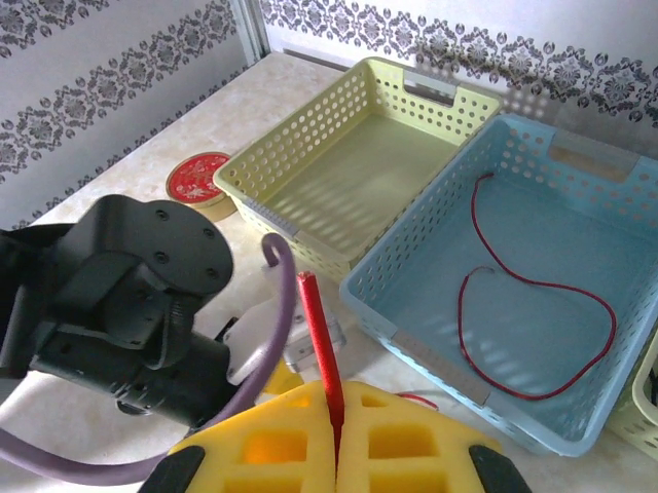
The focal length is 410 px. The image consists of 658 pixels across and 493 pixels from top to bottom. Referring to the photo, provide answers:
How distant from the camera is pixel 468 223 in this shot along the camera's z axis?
468mm

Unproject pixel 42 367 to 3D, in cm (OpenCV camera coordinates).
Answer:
(-14.8, 6.0, 20.7)

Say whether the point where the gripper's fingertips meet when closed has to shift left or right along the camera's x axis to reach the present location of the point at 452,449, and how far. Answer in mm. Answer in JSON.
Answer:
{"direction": "right", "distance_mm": 19}

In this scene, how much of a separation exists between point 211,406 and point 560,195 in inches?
16.92

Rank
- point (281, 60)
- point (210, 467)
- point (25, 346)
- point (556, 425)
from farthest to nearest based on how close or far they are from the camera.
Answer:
point (281, 60), point (556, 425), point (25, 346), point (210, 467)

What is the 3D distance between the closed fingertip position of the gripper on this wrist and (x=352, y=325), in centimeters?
32.7

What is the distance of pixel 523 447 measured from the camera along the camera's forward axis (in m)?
0.33

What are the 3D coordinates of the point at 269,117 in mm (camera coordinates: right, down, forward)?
(-96, -216, 655)

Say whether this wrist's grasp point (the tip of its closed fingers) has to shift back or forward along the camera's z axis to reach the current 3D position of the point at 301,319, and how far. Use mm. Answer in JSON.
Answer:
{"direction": "forward", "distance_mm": 160}

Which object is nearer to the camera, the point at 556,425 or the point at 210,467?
the point at 210,467

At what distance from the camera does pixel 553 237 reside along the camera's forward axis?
17.34 inches

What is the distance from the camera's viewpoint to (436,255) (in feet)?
1.47

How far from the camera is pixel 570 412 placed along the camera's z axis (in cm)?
33.1

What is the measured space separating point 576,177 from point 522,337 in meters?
0.19

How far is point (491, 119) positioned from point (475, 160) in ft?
0.16

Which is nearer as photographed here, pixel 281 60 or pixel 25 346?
pixel 25 346

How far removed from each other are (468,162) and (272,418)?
16.70 inches

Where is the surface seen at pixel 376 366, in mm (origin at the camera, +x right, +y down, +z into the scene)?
(46, 111, 388)

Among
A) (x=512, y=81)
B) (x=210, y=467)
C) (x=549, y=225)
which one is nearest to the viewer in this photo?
(x=210, y=467)

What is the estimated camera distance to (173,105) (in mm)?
750

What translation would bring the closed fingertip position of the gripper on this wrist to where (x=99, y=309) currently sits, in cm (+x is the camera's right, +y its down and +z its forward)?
(-11.0, -0.7, 9.7)

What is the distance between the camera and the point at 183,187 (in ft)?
1.71

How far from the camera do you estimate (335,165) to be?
55.8 centimetres

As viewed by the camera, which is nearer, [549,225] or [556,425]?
[556,425]

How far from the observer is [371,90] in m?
0.59

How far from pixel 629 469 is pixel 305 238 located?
323mm

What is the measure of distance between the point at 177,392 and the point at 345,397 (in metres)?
0.19
